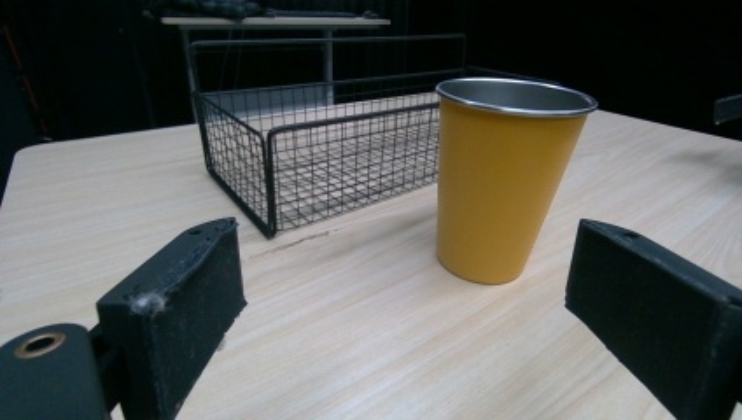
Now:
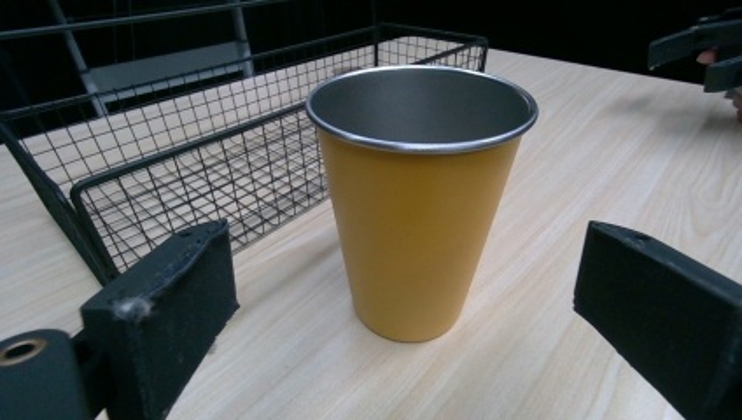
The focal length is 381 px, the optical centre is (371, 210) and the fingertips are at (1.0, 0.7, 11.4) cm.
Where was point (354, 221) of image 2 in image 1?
[458, 168]
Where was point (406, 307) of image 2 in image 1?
[483, 245]
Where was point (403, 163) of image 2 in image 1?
[502, 122]
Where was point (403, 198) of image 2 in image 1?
[497, 149]
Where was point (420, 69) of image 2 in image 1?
[513, 80]
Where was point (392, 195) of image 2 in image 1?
[491, 145]
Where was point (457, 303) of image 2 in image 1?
[522, 258]
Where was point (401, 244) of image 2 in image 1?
[489, 186]
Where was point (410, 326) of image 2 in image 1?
[482, 265]
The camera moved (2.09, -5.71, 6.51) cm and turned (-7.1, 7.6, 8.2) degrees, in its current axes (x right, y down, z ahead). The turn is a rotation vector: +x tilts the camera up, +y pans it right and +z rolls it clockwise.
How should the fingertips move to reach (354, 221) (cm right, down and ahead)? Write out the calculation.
Same point in image 1: (458, 168)
Lens distortion: small
Without the rotation = (458, 168) rotated by (7.1, -7.6, -8.2) degrees = (397, 112)
Parallax in y = 112 - 221 = -109 px
Pixels from centre = 112 - 210 = -98 px
Depth = (focal length * move down - pixels from centre * move ahead) / parallax = (381 * (-5.71) - (-98) * 6.51) / (-109) = (-2175.51 - (-637.98)) / (-109) = -1537.53 / (-109) = 14.1 cm
Right of the camera = (x - centre x) * depth / focal length = (354 - 371) * 14.1 / 381 = -0.6 cm
Down from the camera = (y - centre y) * depth / focal length = (221 - 210) * 14.1 / 381 = 0.4 cm
Offset = (right, down, depth) - fingertips = (-0.6, 0.4, 14.1) - (1.0, 0.7, 11.4) = (-1.6, -0.3, 2.7) cm
Between the fingers? no
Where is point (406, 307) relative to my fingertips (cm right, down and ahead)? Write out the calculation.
Same point in image 1: (483, 245)
Lens distortion: small
Without the rotation = (483, 245) rotated by (7.1, -7.6, -8.2) degrees = (430, 185)
Parallax in y = 185 - 307 = -122 px
Pixels from centre = 185 - 210 = -25 px
Depth = (focal length * move down - pixels from centre * move ahead) / parallax = (381 * (-5.71) - (-25) * 6.51) / (-122) = (-2175.51 - (-162.75)) / (-122) = -2012.76 / (-122) = 16.5 cm
Right of the camera = (x - centre x) * depth / focal length = (406 - 371) * 16.5 / 381 = 1.5 cm
Down from the camera = (y - centre y) * depth / focal length = (307 - 210) * 16.5 / 381 = 4.2 cm
Offset = (right, down, depth) - fingertips = (1.5, 4.2, 16.5) - (1.0, 0.7, 11.4) = (0.5, 3.5, 5.1) cm
Between the fingers? no
